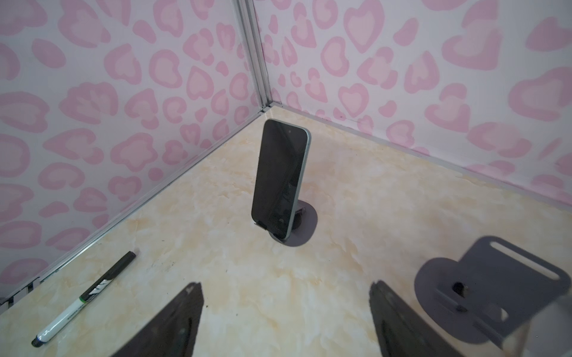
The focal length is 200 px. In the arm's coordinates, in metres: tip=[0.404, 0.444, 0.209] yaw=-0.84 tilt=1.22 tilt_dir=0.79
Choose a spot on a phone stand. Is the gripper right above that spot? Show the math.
Phone stand: pixel (301, 230)
Spot straight below the gripper: (312, 345)
Gap right in the image ≈ -0.005 m
Gap up in the image ≈ 0.141 m
Image right, in the arm's axes = (cos(yaw), sin(yaw)) = (cos(-0.84), sin(-0.84)) = (0.667, -0.745)
Image up, in the arm's axes = (-sin(yaw), cos(yaw)) = (0.745, 0.667)
Move = gap right * image right + gap up * image up = -0.005 * (0.667, -0.745) + 0.141 * (0.745, 0.667) = (0.102, 0.098) m
Target = tip + move = (0.404, 0.444) + (0.102, 0.098) = (0.506, 0.542) m
Length of the move = sqrt(0.102^2 + 0.098^2) = 0.141 m
Lined up (within 0.02 m)? 0.141 >= 0.02, so no
